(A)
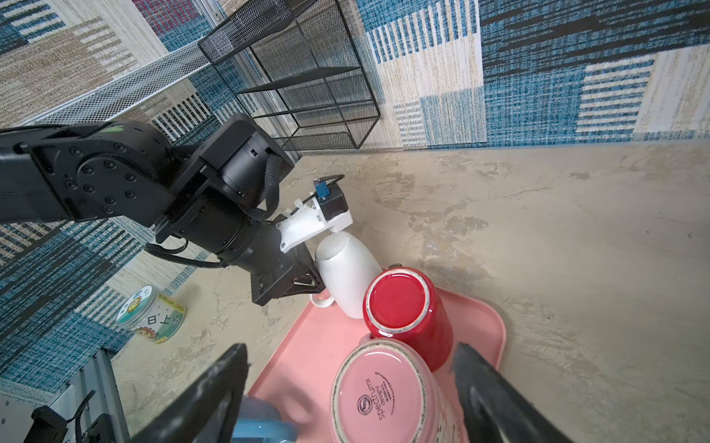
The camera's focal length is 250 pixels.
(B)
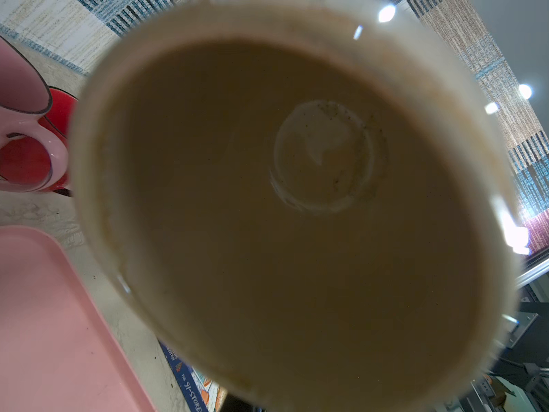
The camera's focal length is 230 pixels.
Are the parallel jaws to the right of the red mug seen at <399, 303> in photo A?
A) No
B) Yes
A
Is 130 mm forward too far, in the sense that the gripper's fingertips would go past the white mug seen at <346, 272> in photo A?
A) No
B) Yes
A
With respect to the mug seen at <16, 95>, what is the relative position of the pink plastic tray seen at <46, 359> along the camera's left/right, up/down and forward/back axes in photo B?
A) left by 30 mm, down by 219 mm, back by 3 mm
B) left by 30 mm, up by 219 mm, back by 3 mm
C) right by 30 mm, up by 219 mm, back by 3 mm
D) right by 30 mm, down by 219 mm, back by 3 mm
D
